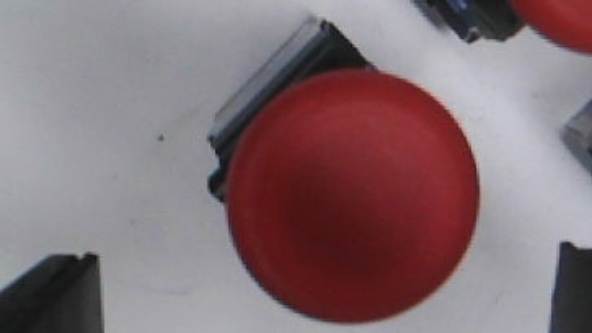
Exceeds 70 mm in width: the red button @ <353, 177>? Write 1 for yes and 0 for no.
0
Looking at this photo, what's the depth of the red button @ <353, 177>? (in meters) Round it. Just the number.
0.12
